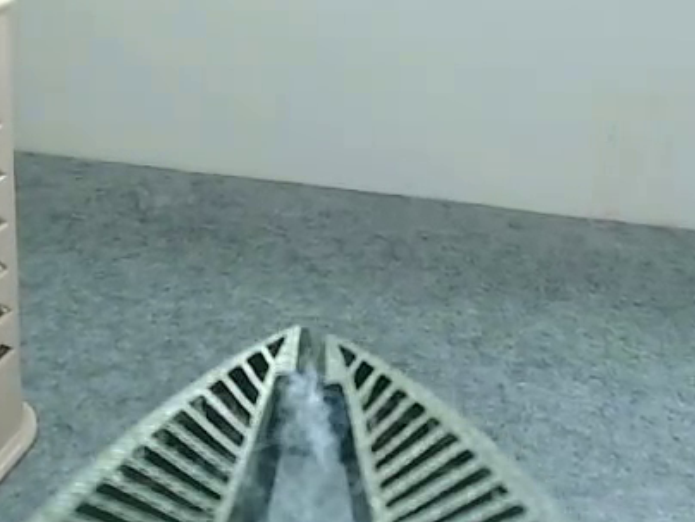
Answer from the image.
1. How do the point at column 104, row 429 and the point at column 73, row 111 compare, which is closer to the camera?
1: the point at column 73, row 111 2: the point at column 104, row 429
2: the point at column 104, row 429
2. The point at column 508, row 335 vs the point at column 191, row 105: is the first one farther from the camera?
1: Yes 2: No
2: No
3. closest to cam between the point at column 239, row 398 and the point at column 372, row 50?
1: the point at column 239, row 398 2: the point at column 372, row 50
1: the point at column 239, row 398
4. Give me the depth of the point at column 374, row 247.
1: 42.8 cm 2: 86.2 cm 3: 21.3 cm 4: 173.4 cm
1: 42.8 cm
